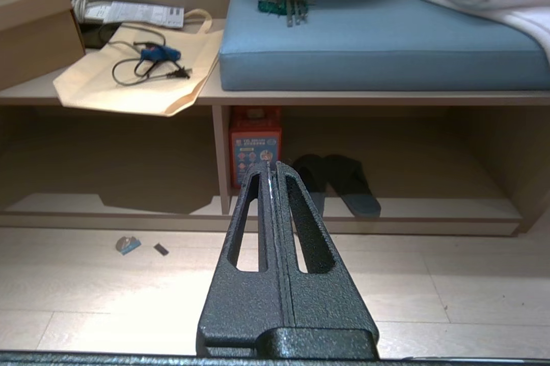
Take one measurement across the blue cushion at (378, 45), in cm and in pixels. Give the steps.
True size ≈ 58.4 cm
Edges: (221, 45), (538, 45)
Size in pixels = 538 − 221 = 317 px
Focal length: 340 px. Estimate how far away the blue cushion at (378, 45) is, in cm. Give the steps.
Distance = focal length × true size / size in pixels = 340 × 58.4 / 317 = 62.6 cm
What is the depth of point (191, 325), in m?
0.76
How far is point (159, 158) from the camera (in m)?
1.07
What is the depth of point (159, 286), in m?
0.84
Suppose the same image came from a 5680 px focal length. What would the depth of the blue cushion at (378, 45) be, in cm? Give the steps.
Distance = focal length × true size / size in pixels = 5680 × 58.4 / 317 = 1046.4 cm
